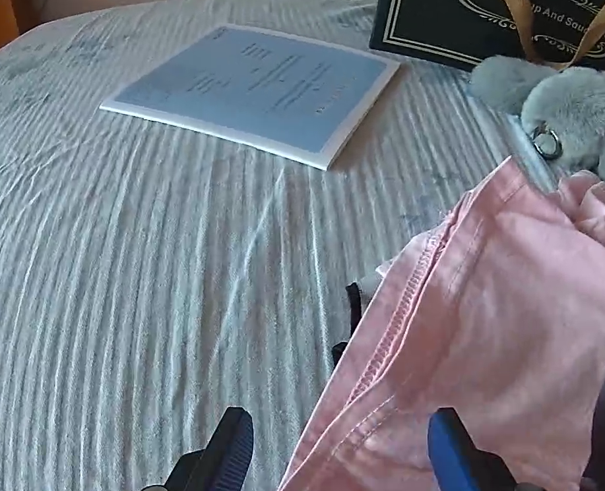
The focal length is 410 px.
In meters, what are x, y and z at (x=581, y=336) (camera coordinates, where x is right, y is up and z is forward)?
(0.134, -0.039, 0.159)

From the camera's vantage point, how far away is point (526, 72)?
27.6 centimetres

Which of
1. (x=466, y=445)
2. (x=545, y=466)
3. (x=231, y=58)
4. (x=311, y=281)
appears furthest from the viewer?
(x=231, y=58)

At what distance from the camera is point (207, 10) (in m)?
0.401

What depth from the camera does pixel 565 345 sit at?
15.7 centimetres

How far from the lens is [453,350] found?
0.156 m

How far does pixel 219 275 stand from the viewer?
196 millimetres

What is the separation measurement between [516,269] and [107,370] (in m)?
0.199

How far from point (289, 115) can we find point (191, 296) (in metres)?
0.146

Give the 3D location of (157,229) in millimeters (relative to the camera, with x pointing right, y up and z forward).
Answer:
(-79, 10, 212)

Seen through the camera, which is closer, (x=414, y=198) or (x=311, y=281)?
(x=311, y=281)

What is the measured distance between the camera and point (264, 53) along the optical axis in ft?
1.073

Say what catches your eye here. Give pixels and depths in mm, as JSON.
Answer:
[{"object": "striped bedspread", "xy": [12, 274], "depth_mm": 193}, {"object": "grey plush toy", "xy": [586, 129], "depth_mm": 233}]

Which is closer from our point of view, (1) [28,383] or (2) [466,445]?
(2) [466,445]

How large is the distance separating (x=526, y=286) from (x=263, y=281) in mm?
128

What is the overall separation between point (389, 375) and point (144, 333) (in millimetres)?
112

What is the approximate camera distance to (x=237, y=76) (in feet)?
0.985

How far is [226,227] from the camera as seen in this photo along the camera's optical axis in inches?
8.43
